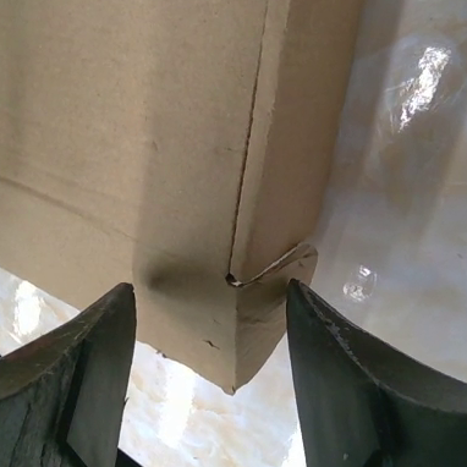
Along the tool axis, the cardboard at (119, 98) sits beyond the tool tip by 32 millimeters.
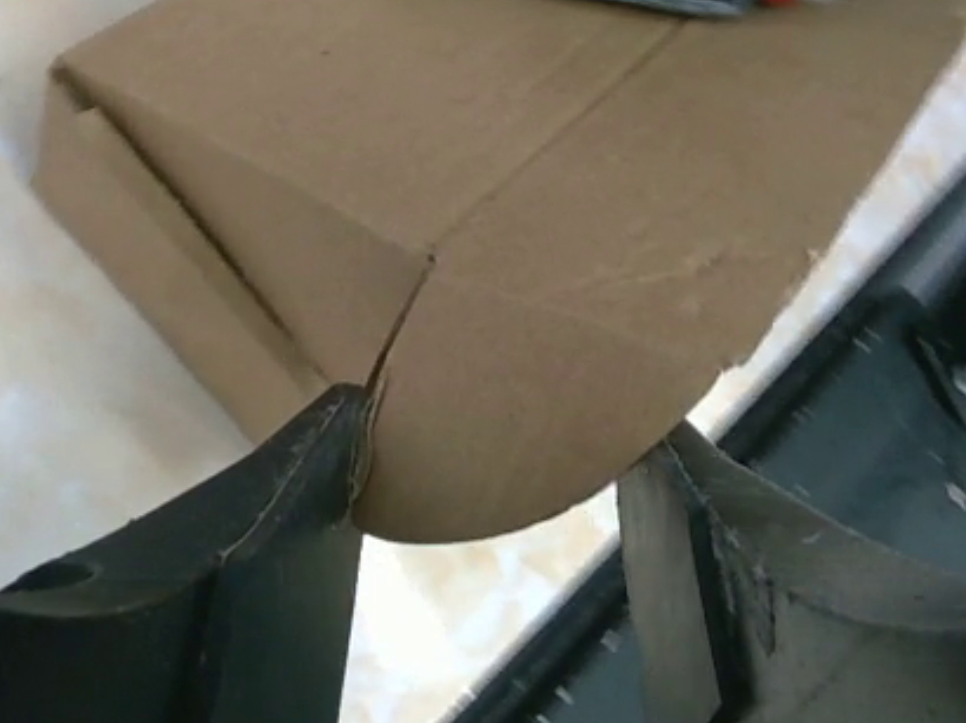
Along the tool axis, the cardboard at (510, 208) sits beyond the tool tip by 22 millimeters.
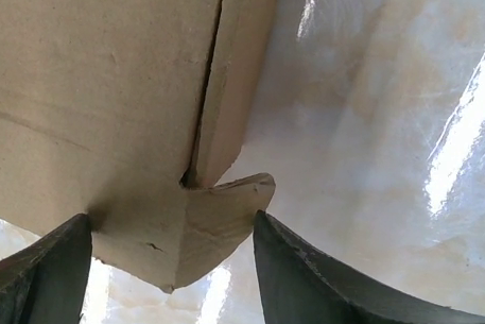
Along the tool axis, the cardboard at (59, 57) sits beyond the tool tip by 27 millimeters.
